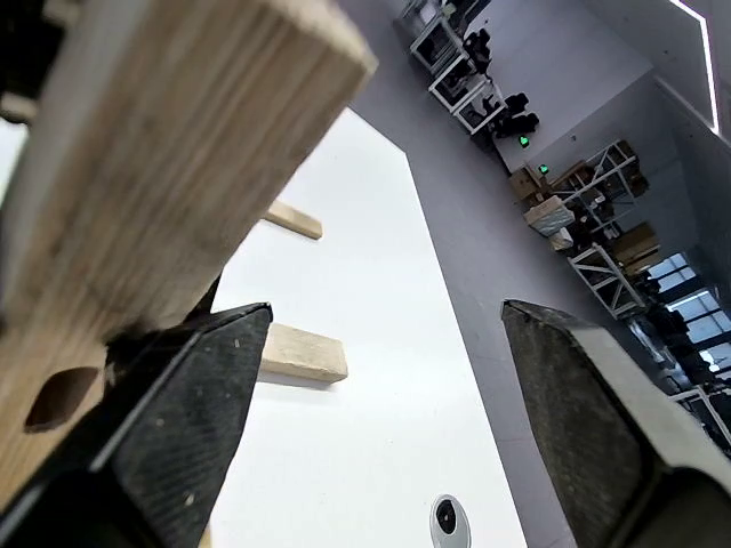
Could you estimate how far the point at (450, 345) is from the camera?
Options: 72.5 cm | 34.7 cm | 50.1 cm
50.1 cm
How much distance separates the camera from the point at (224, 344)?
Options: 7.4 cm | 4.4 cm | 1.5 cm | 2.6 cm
7.4 cm
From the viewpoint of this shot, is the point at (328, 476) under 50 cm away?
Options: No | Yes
Yes
